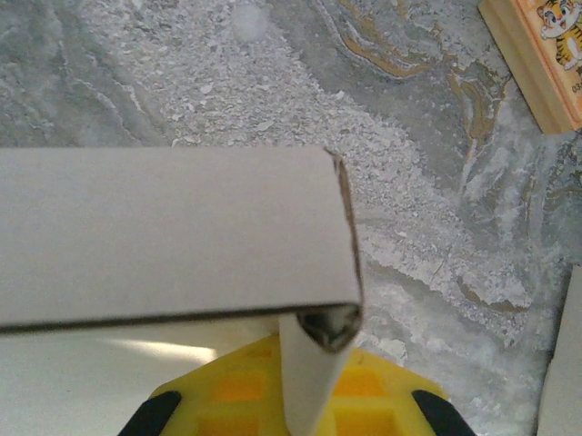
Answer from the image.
Question: please estimate depth for the box at (x=165, y=236)
Answer: ~4.1 cm

Question: Find the distance between the wooden block at (x=536, y=54) and the box at (x=165, y=236).
Answer: ~14.9 cm

Question: Is point (x=191, y=275) farther from the camera than point (x=104, y=49), or is it the other way around?
Answer: Point (x=104, y=49)

Question: Which one's nearer, point (x=198, y=239) or point (x=185, y=82)?
Answer: Point (x=198, y=239)

Question: Of the two, point (x=142, y=415) and the wooden block at (x=536, y=54), which one is farther back?
Answer: The wooden block at (x=536, y=54)

Question: 1.6 cm — is point (x=14, y=326) closer than that to the camera? Yes or no?
Answer: No

Question: What distance is there between point (x=142, y=415) and point (x=215, y=285)?
Answer: ~3.5 cm

Question: Depth of point (x=215, y=285) from the viewer?
Answer: ~3.9 cm

